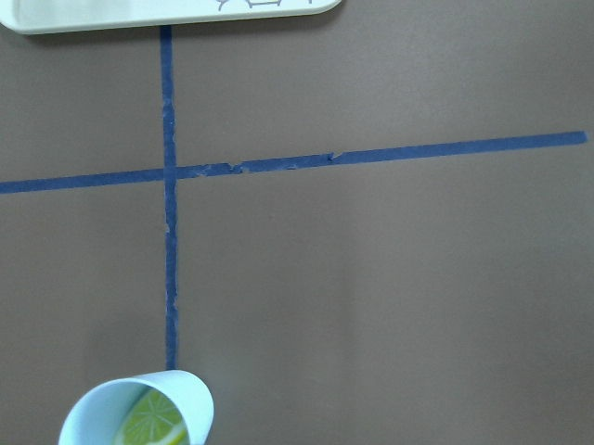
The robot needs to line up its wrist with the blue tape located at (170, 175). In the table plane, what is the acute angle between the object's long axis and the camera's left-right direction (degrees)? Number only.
86
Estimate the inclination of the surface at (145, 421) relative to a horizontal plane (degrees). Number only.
27
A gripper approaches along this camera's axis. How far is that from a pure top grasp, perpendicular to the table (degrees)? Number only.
9
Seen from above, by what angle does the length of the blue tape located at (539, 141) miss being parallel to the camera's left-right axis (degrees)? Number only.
4
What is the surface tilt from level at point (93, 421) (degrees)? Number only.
77
